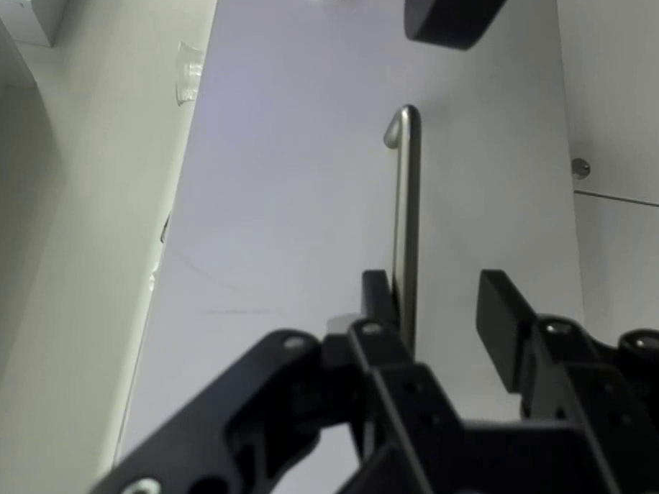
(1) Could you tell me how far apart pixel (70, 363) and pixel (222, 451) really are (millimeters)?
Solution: ~1005 mm
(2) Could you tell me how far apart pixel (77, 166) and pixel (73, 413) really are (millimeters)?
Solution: ~500 mm
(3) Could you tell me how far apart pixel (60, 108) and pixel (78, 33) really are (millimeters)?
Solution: ~223 mm
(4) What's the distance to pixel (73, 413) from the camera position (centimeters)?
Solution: ~93.9 cm
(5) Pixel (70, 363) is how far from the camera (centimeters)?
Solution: ~96.7 cm
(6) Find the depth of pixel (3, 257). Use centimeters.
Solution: ~101.9 cm
